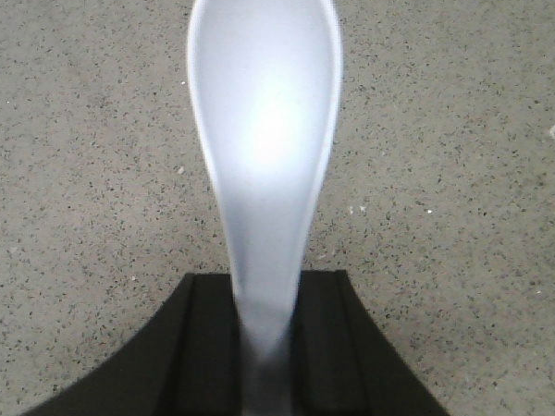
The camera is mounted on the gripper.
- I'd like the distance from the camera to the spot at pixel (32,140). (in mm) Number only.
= 339
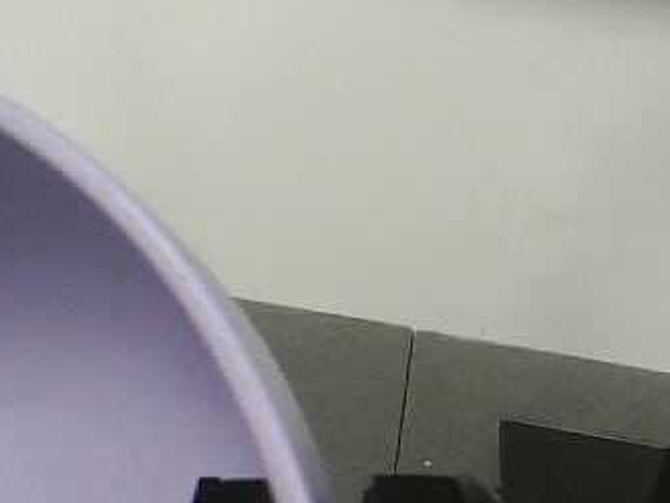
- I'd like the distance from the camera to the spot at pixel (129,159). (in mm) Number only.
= 691
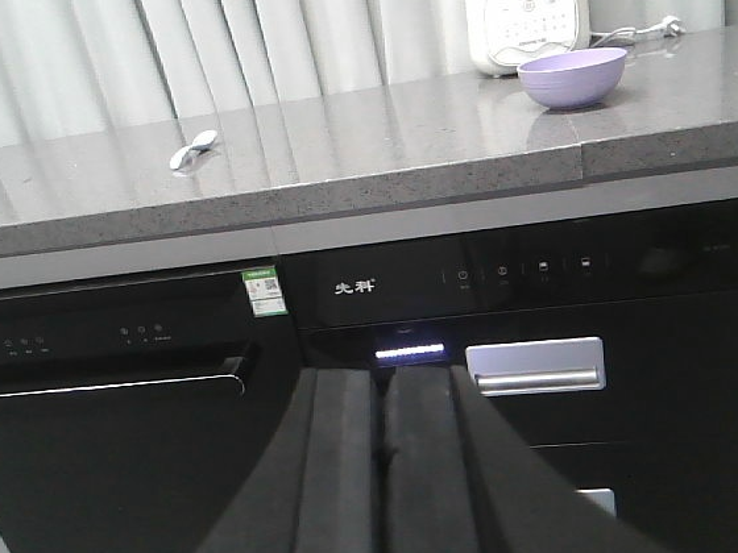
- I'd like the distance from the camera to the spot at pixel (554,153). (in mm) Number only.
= 682
